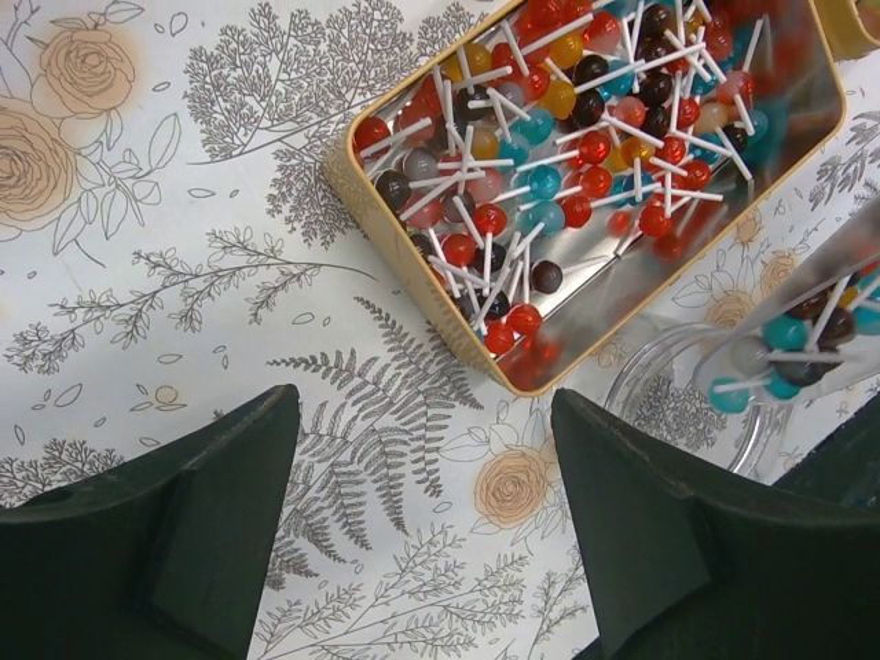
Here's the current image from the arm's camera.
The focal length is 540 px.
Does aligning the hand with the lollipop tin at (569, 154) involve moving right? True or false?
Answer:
True.
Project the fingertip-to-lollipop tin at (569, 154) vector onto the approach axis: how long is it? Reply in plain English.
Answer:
The forward offset of the lollipop tin at (569, 154) from the gripper's fingertips along the approach axis is 126 mm.
